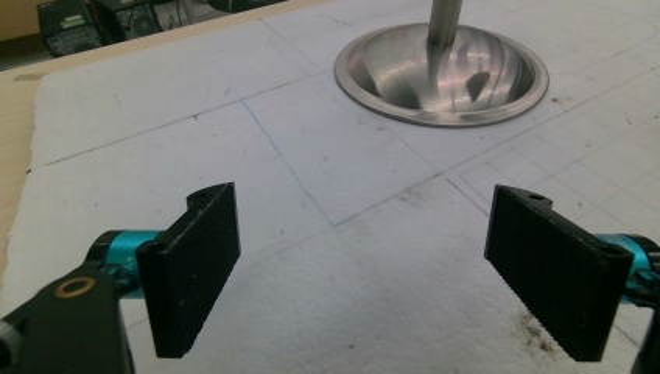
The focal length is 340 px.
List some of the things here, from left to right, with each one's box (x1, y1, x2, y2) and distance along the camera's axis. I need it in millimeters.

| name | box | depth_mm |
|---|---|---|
| black computer tower | [37, 0, 115, 58] | 1161 |
| black computer tower | [93, 0, 162, 41] | 1342 |
| metal bowl | [335, 23, 549, 126] | 233 |

